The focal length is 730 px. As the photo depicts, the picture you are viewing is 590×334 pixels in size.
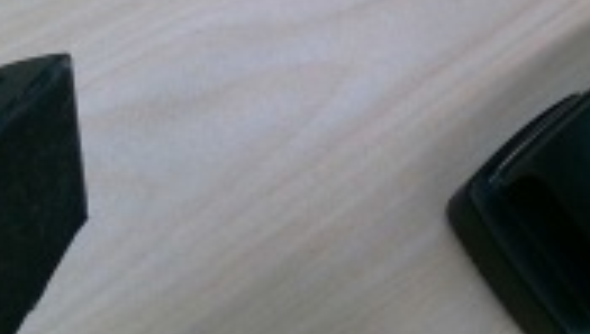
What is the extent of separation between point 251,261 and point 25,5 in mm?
89

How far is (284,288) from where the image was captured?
0.173 m

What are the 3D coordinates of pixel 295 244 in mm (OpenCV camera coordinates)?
(0, 18, 176)

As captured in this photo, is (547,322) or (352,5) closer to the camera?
(547,322)

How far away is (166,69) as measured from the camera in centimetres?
18.8

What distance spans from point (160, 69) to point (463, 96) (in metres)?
0.079

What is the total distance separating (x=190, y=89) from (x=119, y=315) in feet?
0.186

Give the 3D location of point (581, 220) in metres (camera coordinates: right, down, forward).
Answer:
(0.060, 0.011, 0.150)

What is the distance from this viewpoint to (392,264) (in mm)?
176

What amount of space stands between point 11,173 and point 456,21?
0.144 meters

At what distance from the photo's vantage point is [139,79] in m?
0.187

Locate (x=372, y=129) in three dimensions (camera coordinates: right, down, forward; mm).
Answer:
(20, -10, 187)

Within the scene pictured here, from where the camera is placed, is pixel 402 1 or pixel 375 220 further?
pixel 402 1

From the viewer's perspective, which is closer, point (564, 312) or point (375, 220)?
point (564, 312)

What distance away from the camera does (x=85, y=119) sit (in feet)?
0.601

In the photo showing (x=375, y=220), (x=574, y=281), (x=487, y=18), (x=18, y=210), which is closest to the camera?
(x=18, y=210)

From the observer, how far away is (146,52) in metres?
0.190

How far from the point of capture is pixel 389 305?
17.3 centimetres

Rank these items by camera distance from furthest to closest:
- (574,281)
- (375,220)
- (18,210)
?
(375,220) → (574,281) → (18,210)

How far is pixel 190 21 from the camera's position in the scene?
0.634 feet

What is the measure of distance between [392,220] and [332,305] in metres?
0.025

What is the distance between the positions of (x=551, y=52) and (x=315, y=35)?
0.066 meters

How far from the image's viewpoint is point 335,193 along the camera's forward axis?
18.1 centimetres
